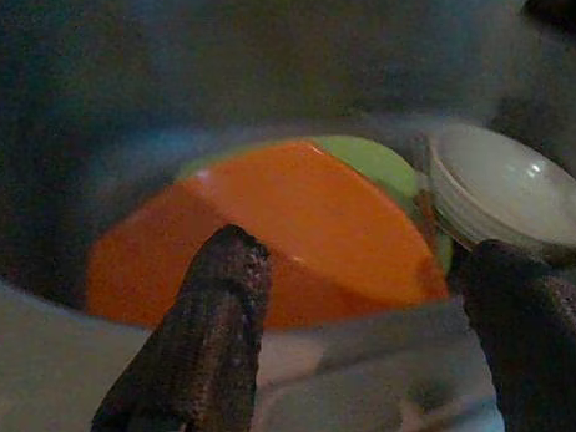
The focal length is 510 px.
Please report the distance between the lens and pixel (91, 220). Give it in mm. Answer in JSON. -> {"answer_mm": 384}
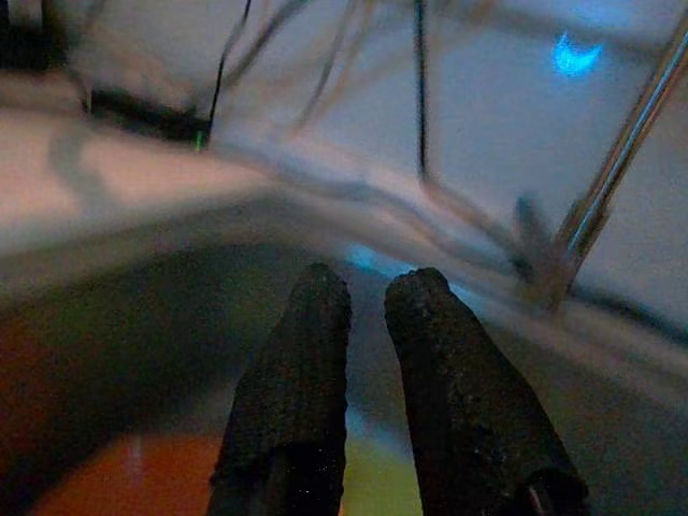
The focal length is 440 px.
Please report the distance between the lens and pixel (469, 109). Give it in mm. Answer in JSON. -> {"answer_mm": 374}
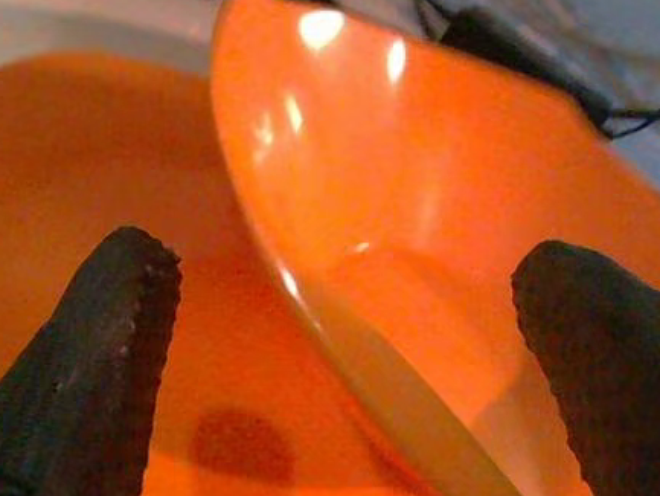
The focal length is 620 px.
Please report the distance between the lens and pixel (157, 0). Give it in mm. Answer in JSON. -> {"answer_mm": 292}
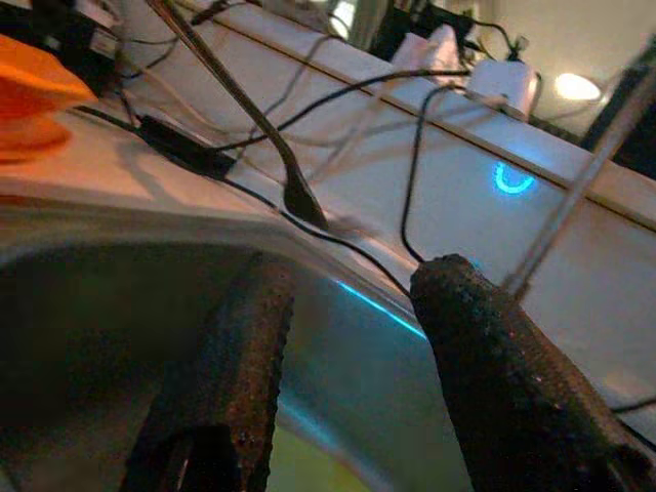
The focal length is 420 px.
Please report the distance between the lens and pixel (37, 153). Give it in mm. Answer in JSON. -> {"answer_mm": 290}
